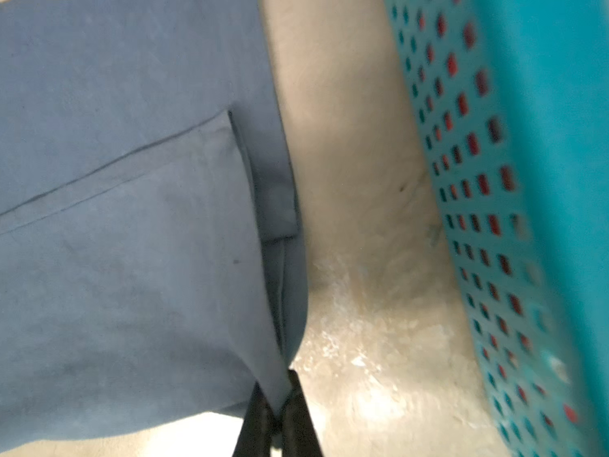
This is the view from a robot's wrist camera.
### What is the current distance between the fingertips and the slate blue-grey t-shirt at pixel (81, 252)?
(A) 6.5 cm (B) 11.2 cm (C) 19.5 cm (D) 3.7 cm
(B)

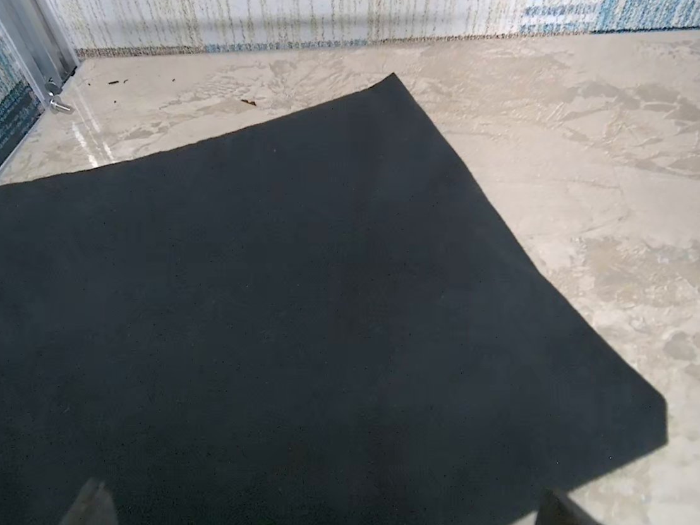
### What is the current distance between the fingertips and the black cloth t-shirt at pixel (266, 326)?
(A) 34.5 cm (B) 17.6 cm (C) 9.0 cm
(C)

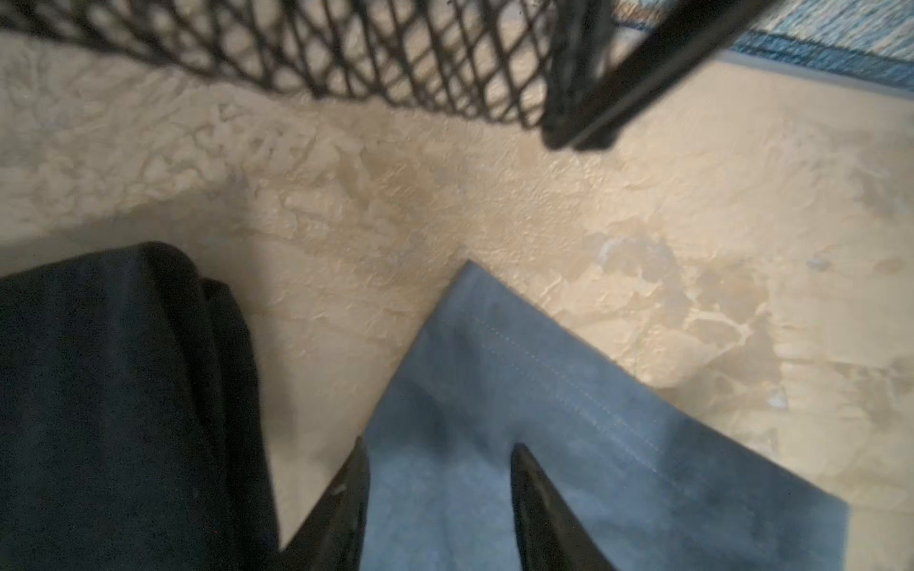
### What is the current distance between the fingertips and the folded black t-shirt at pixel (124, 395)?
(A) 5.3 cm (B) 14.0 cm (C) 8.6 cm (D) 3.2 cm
(C)

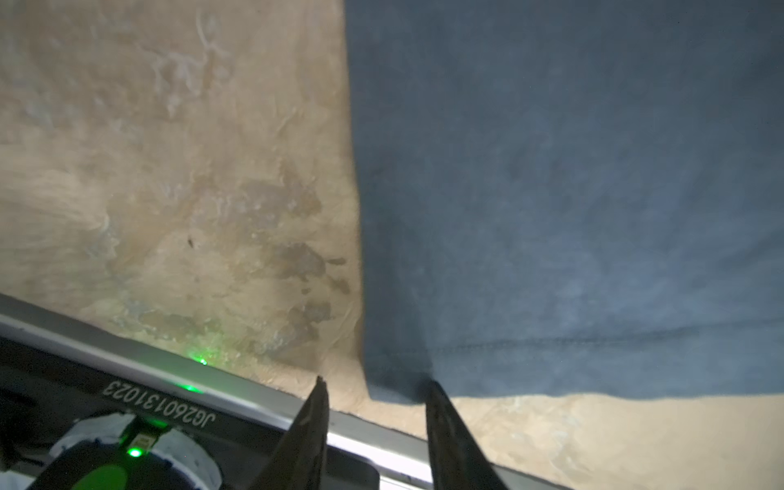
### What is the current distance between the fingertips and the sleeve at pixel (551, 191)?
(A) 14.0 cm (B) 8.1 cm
(B)

